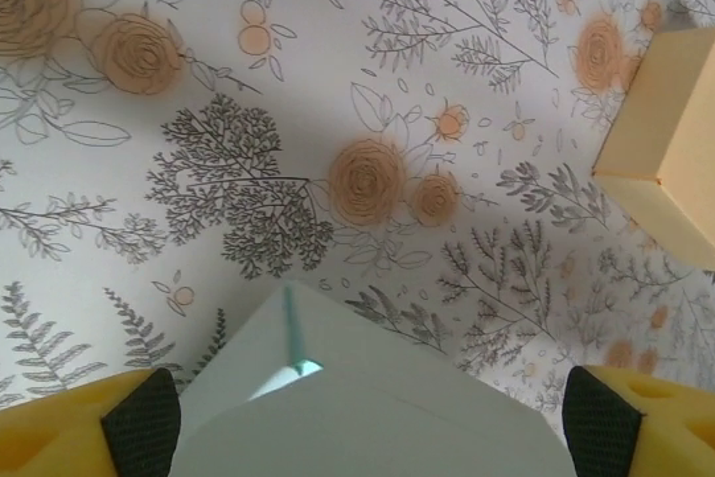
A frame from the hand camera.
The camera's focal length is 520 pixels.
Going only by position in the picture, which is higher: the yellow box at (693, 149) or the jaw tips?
The yellow box at (693, 149).
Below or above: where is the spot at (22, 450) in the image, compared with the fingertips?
Below.
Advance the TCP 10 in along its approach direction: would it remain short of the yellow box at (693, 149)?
No.
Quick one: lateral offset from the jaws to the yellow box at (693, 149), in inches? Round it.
Right by 8 in.
